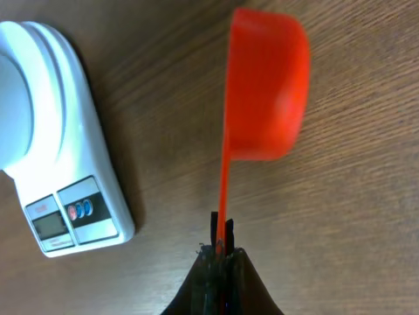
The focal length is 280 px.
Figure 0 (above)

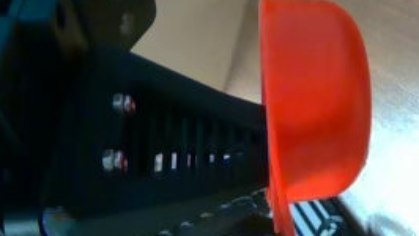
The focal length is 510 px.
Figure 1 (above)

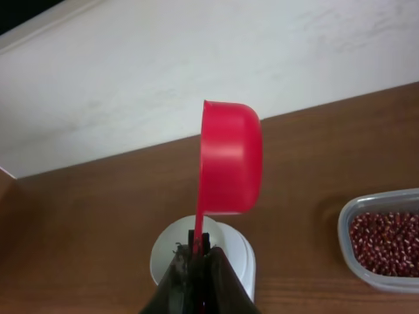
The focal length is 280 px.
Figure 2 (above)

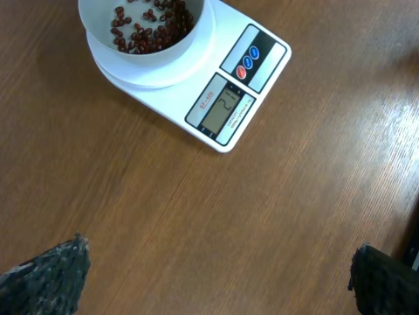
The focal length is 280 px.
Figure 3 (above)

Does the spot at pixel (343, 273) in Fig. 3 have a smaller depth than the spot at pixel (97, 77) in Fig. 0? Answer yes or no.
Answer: No.
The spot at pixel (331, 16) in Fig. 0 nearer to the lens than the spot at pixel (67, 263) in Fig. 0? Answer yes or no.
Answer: Yes.
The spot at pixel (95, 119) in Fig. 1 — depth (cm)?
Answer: 15.0
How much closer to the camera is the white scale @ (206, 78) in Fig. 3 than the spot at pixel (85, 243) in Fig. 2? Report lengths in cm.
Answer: 31.0
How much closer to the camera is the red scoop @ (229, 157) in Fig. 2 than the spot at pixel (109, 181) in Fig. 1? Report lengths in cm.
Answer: 4.3
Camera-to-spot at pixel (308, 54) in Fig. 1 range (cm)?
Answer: 12.9
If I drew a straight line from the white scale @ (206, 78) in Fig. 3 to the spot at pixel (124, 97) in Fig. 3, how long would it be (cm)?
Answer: 10.3
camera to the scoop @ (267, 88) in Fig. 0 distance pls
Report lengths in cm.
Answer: 9.0
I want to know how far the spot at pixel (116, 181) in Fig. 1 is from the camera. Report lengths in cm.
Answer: 14.1
